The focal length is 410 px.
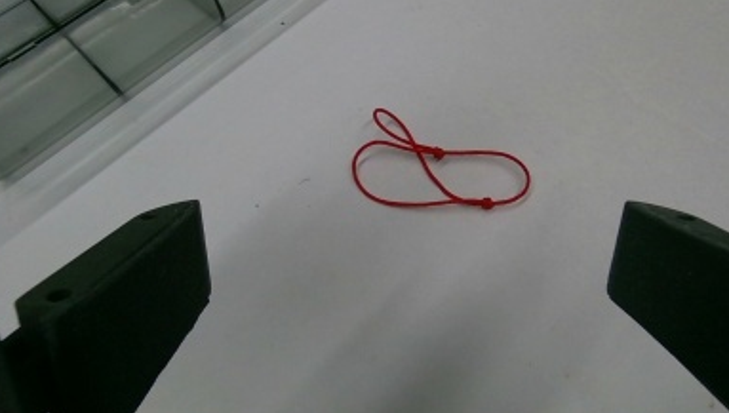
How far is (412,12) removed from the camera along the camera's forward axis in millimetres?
202

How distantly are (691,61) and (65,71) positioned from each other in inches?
11.30

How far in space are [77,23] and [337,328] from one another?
202 mm

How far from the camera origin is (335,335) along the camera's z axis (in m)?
0.14

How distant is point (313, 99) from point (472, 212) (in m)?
0.09

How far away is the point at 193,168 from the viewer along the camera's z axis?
0.18 meters

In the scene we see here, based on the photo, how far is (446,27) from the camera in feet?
0.65

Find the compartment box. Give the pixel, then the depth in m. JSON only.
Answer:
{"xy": [80, 46], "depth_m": 0.206}

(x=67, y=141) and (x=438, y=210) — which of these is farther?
(x=67, y=141)

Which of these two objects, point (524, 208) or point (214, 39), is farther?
point (214, 39)

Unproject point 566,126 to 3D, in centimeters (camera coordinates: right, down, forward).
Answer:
(8.4, -3.3, 16.9)

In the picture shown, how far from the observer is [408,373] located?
137 millimetres

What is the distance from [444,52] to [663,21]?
104 mm

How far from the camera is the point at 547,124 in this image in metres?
0.17

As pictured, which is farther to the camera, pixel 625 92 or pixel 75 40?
pixel 75 40

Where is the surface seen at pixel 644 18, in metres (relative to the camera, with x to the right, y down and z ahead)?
(0.132, -0.089, 0.189)

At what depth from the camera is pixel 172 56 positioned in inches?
7.73

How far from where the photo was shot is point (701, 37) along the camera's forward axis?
7.15 inches
